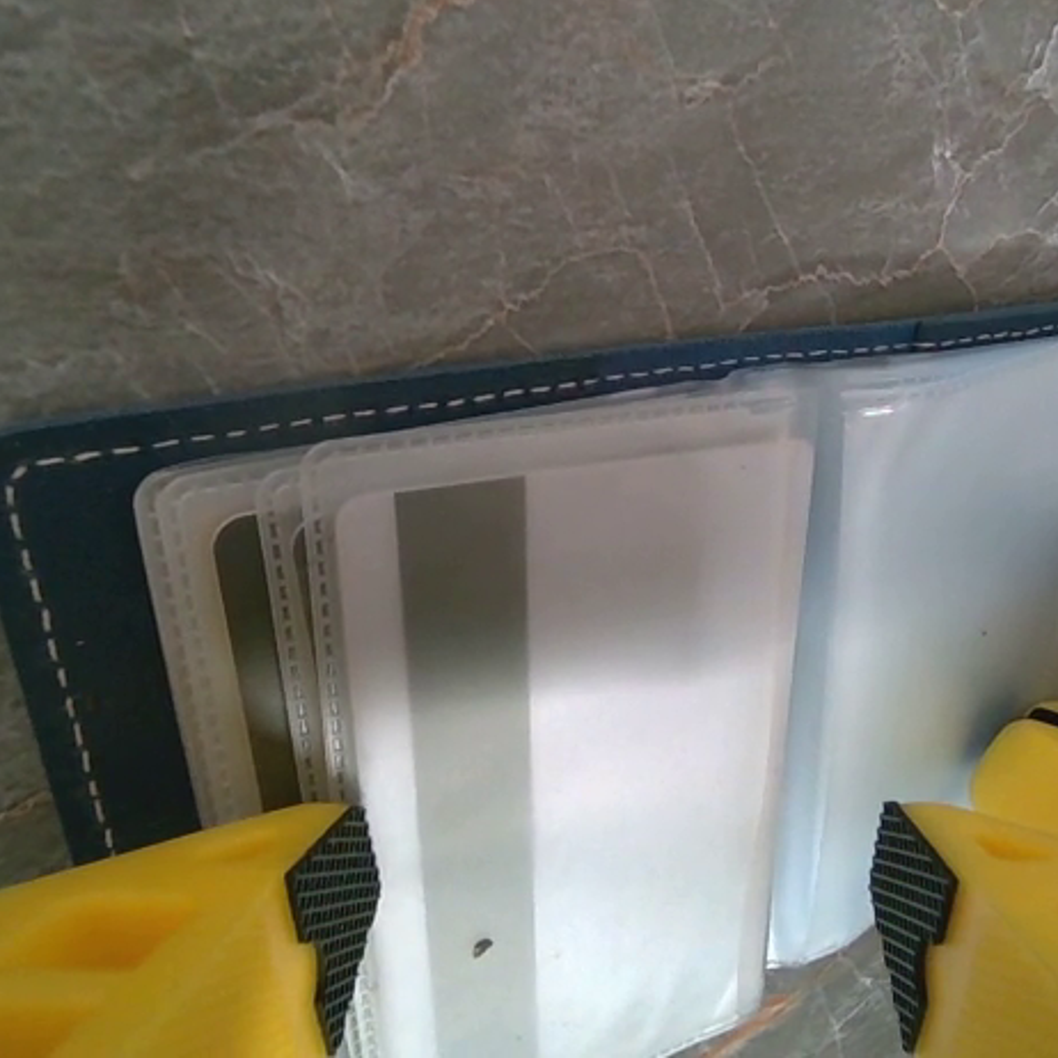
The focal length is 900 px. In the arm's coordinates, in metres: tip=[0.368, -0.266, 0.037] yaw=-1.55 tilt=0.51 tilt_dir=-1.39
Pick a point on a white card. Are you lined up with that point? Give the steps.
White card: pixel (640, 713)
Spot straight below the gripper: (566, 776)
Gap right in the image ≈ 0.009 m
Gap up in the image ≈ 0.006 m
Image right, in the arm's axes = (cos(yaw), sin(yaw)) = (cos(-1.55), sin(-1.55)) = (0.021, -1.000)
Image up, in the arm's axes = (-sin(yaw), cos(yaw)) = (1.000, 0.021)
Move = gap right · image right + gap up · image up = 0.009 · (0.021, -1.000) + 0.006 · (1.000, 0.021) = (0.006, -0.009) m
Target = tip + move = (0.368, -0.266) + (0.006, -0.009) = (0.374, -0.275) m
Distance to move = √(0.006² + (-0.009)²) = 0.011 m
Lined up (within 0.02 m)? 0.011 < 0.02, so yes
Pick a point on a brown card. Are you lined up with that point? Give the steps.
Brown card: pixel (255, 646)
Spot straight below the gripper: (566, 776)
Gap right in the image ≈ -0.030 m
Gap up in the image ≈ 0.025 m
Image right, in the arm's axes = (cos(yaw), sin(yaw)) = (cos(-1.55), sin(-1.55)) = (0.021, -1.000)
Image up, in the arm's axes = (-sin(yaw), cos(yaw)) = (1.000, 0.021)
Move = gap right · image right + gap up · image up = -0.030 · (0.021, -1.000) + 0.025 · (1.000, 0.021) = (0.024, 0.031) m
Target = tip + move = (0.368, -0.266) + (0.024, 0.031) = (0.392, -0.235) m
Distance to move = √(0.024² + 0.031²) = 0.039 m
Lined up (within 0.02 m)? 0.039 ≥ 0.02, so no
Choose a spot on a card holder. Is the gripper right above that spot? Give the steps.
Card holder: pixel (46, 621)
Spot straight below the gripper: (566, 776)
Gap right in the image ≈ -0.046 m
Gap up in the image ≈ 0.029 m
Image right, in the arm's axes = (cos(yaw), sin(yaw)) = (cos(-1.55), sin(-1.55)) = (0.021, -1.000)
Image up, in the arm's axes = (-sin(yaw), cos(yaw)) = (1.000, 0.021)
Move = gap right · image right + gap up · image up = -0.046 · (0.021, -1.000) + 0.029 · (1.000, 0.021) = (0.028, 0.047) m
Target = tip + move = (0.368, -0.266) + (0.028, 0.047) = (0.396, -0.219) m
Distance to move = √(0.028² + 0.047²) = 0.055 m
Lined up (within 0.02 m)? 0.055 ≥ 0.02, so no
